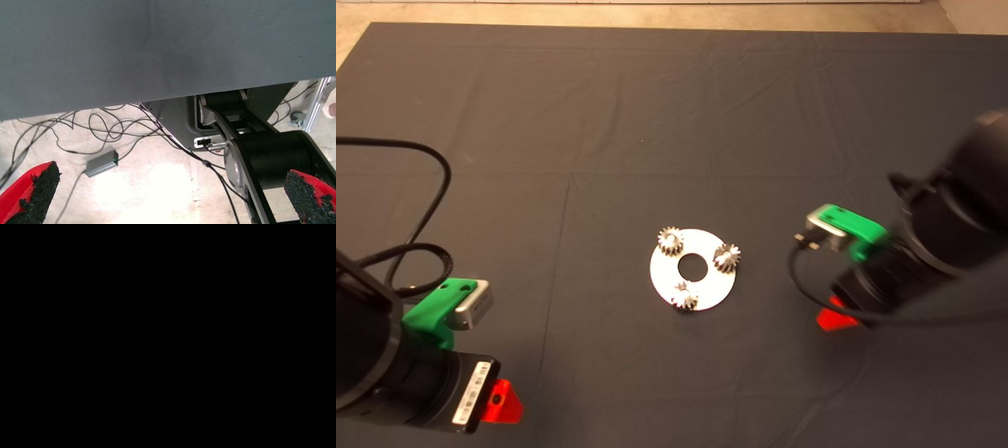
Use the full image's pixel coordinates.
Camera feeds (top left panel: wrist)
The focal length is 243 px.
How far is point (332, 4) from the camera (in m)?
0.199
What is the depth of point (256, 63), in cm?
22.7
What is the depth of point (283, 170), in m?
0.497
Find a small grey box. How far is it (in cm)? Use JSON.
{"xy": [101, 164], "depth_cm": 136.8}
